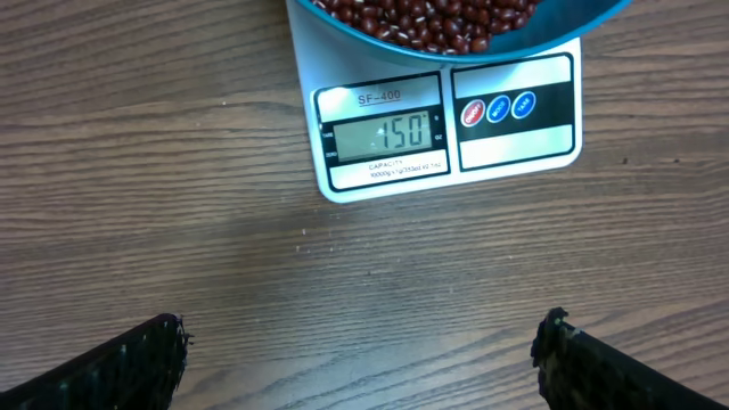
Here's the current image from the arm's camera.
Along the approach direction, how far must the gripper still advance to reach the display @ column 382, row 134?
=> 12.9 cm.
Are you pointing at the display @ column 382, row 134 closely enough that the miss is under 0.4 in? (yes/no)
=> No.
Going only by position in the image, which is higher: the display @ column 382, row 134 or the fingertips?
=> The display @ column 382, row 134.
